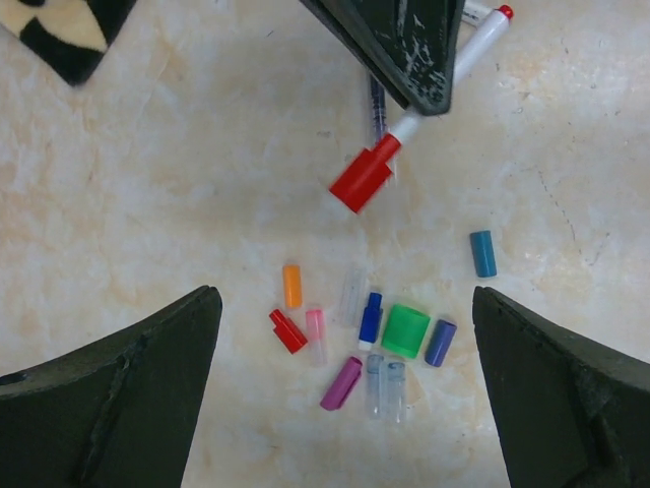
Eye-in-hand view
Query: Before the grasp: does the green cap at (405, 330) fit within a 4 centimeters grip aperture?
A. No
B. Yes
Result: B.
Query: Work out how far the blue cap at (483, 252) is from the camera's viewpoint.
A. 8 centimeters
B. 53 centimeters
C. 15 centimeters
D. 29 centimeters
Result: D.
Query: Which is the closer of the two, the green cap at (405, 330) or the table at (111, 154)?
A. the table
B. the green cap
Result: B.
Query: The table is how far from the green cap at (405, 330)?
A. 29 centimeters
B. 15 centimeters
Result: A.
